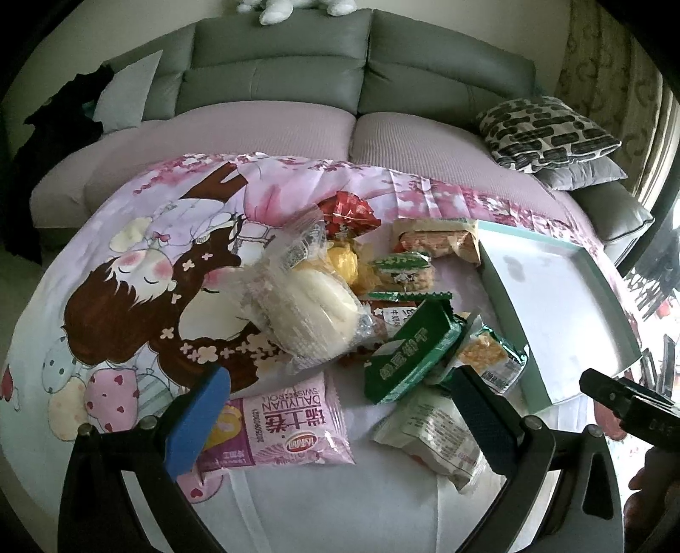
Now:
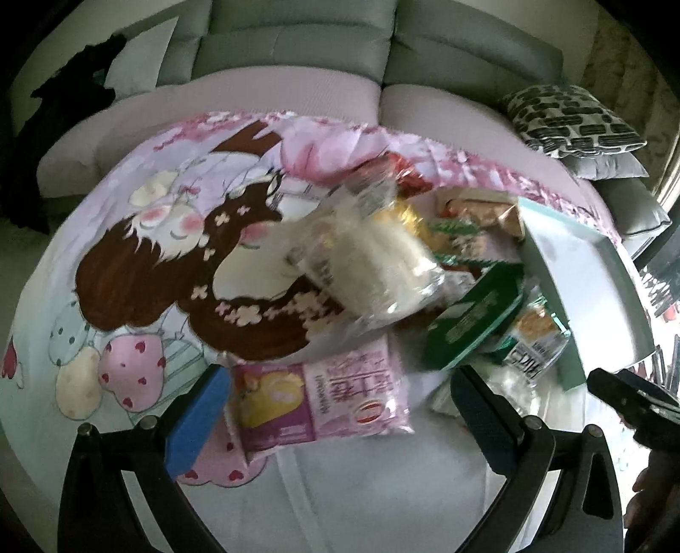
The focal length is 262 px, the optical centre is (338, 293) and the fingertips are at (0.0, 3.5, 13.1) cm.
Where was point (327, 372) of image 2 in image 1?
[262, 407]
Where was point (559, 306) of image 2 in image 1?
[517, 331]
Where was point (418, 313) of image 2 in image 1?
[354, 351]
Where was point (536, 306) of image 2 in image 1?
[478, 337]
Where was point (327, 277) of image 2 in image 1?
[266, 321]
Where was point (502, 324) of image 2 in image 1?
[445, 357]
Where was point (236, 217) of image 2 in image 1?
[201, 263]
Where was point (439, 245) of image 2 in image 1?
[381, 282]
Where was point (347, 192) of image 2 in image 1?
[284, 241]
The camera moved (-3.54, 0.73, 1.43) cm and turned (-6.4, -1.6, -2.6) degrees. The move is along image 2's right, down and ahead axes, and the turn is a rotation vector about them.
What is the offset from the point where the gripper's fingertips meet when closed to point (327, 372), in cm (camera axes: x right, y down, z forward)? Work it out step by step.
In image 1: (262, 407)
Lens distortion: too large to triangulate
Estimated depth: about 12.6 cm
Right of the camera: about -0.6 cm
Down from the camera: about 4.0 cm
Offset = (right, down, depth) - fingertips = (-0.6, 4.0, 12.6) - (0.0, 3.5, 13.1) = (-0.6, 0.5, -0.5) cm
Would the fingertips close on that exact spot? yes
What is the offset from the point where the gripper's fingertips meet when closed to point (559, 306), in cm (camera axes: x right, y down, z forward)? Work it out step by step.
In image 1: (517, 331)
Lens distortion: too large to triangulate
Estimated depth: about 17.4 cm
Right of the camera: about 20.0 cm
Down from the camera: about 1.3 cm
Offset = (right, down, depth) - fingertips = (20.0, 1.3, 17.4) - (0.0, 3.5, 13.1) = (20.0, -2.2, 4.3) cm
Would the fingertips close on that exact spot? no
